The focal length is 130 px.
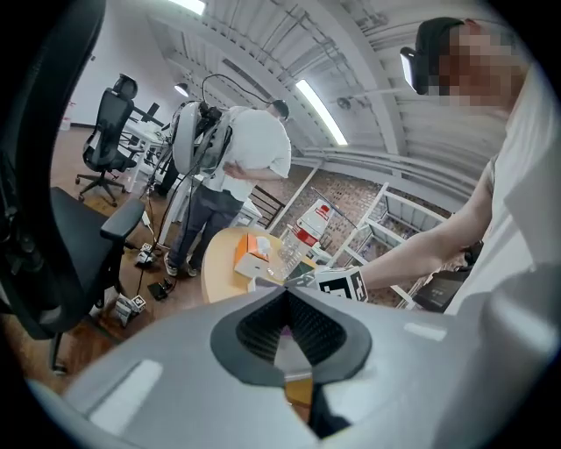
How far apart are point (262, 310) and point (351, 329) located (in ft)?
0.170

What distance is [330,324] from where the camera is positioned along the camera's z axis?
0.190ft

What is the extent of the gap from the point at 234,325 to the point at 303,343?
0.063 meters

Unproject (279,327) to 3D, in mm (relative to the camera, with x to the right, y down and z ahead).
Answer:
(-3, 86, 91)

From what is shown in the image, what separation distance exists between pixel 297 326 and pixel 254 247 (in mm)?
350

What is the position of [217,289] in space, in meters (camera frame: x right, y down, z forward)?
(-0.152, 0.160, 0.273)

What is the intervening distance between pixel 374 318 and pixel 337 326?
0.065 ft

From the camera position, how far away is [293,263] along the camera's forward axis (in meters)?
0.497

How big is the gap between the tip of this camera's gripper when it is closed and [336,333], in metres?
0.060

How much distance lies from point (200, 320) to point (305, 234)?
43.9 centimetres

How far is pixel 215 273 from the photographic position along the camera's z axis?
12.40 inches

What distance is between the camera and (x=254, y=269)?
387mm

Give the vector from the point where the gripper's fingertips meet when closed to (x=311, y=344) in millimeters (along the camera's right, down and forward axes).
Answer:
(12, 31, -39)

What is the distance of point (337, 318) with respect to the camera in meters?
0.058

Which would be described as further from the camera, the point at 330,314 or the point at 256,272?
the point at 256,272

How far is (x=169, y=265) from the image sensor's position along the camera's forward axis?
0.935m

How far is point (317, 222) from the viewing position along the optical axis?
1.576ft

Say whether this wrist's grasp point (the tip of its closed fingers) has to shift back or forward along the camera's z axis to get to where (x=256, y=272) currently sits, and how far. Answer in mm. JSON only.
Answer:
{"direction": "forward", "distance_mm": 280}

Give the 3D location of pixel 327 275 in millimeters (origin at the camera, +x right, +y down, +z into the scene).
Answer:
(74, 90, 205)

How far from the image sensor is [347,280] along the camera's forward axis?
185 millimetres

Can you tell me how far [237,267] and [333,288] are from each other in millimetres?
284

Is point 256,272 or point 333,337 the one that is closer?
point 333,337

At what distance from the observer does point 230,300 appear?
3.06 inches
